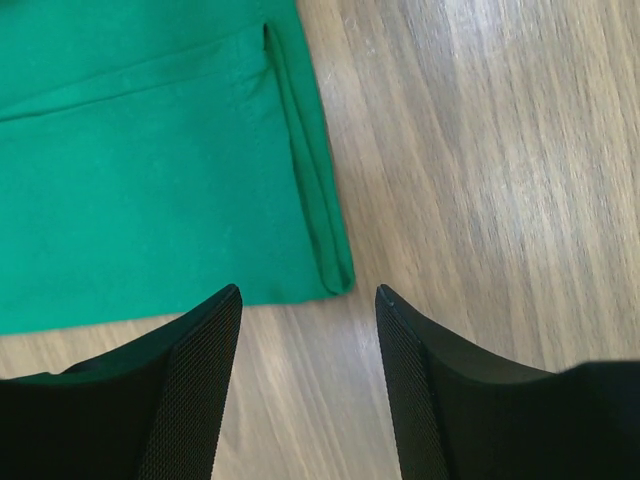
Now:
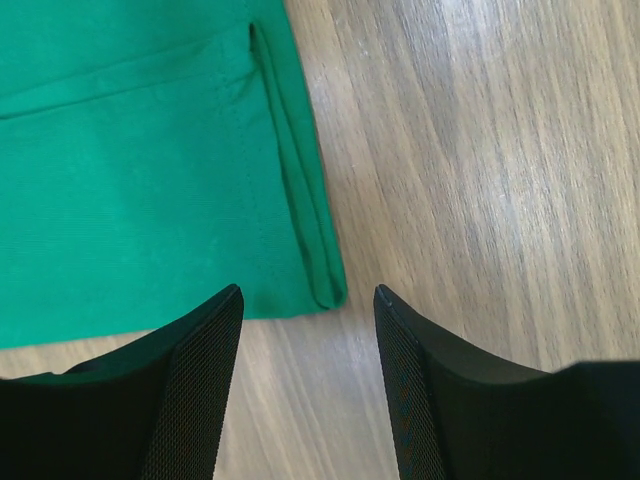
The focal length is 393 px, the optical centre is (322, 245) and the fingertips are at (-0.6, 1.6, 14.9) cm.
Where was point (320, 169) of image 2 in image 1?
[329, 161]
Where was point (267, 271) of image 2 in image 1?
[278, 258]
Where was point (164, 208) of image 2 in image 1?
[182, 198]
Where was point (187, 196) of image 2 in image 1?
[204, 187]
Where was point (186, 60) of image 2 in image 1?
[204, 59]
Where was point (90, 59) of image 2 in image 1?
[115, 59]
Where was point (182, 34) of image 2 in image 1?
[200, 35]
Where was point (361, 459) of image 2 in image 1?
[368, 443]
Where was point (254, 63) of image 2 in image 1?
[267, 61]
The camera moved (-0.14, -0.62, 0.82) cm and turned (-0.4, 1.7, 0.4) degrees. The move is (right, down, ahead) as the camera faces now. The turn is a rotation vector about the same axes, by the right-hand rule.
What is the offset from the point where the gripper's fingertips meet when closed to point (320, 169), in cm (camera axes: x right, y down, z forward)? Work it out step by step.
In image 1: (329, 161)
Lens distortion: small
With the camera's turn undone = (329, 161) rotated by (0.4, -1.7, -0.4) degrees = (317, 158)
Parallax in y = 158 - 169 = -11 px
Pixels from centre = 158 - 245 = -87 px
Depth = (focal length * move down - pixels from centre * move ahead) / parallax = (393 * (-0.62) - (-87) * 0.82) / (-11) = (-243.66 - (-71.34)) / (-11) = -172.32 / (-11) = 15.7 cm
Right of the camera = (x - centre x) * depth / focal length = (320 - 322) * 15.7 / 393 = -0.1 cm
Down from the camera = (y - centre y) * depth / focal length = (169 - 245) * 15.7 / 393 = -3.0 cm
From the fingertips = (right, down, depth) - fingertips = (-0.1, -3.0, 15.7) - (-0.6, 1.6, 14.9) = (0.5, -4.6, 0.8) cm
Would closing now pinch that exact spot? no
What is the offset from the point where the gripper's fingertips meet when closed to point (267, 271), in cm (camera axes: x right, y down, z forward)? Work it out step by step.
In image 1: (278, 258)
Lens distortion: small
With the camera's turn undone = (278, 258) rotated by (0.4, -1.7, -0.4) degrees = (266, 256)
Parallax in y = 256 - 271 = -15 px
Pixels from centre = 256 - 245 = 11 px
Depth = (focal length * move down - pixels from centre * move ahead) / parallax = (393 * (-0.62) - 11 * 0.82) / (-15) = (-243.66 - 9.02) / (-15) = -252.68 / (-15) = 16.8 cm
Right of the camera = (x - centre x) * depth / focal length = (267 - 322) * 16.8 / 393 = -2.4 cm
Down from the camera = (y - centre y) * depth / focal length = (271 - 245) * 16.8 / 393 = 1.1 cm
From the fingertips = (right, down, depth) - fingertips = (-2.4, 1.1, 16.8) - (-0.6, 1.6, 14.9) = (-1.8, -0.5, 1.9) cm
Would closing now pinch that exact spot? no
